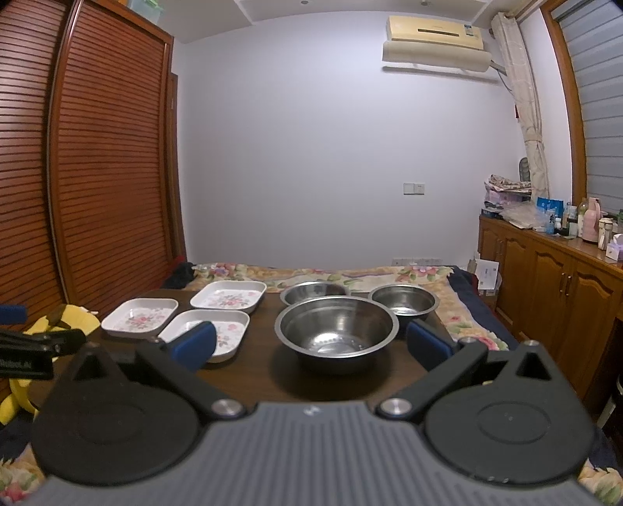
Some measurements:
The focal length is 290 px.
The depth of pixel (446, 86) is 185.4 cm.
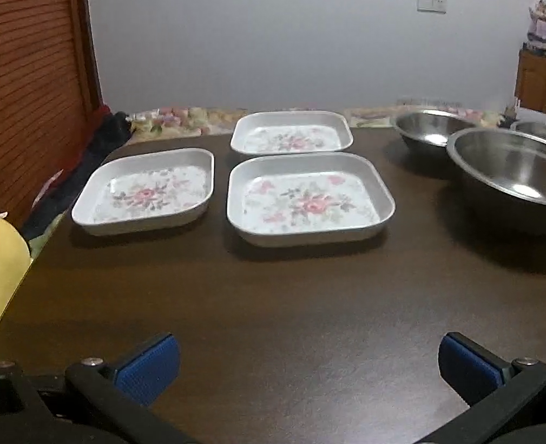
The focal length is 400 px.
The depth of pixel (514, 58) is 193.2 cm.
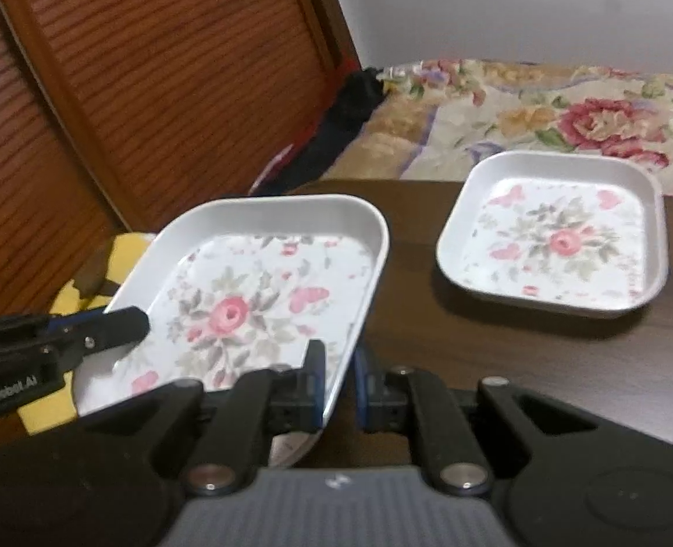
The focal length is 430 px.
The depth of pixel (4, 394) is 12.6 cm.
